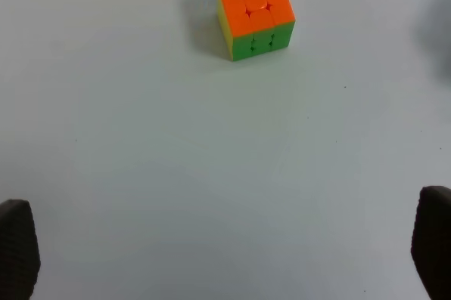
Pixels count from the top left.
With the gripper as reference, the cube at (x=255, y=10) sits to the right.
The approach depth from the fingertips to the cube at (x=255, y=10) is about 0.284 metres.
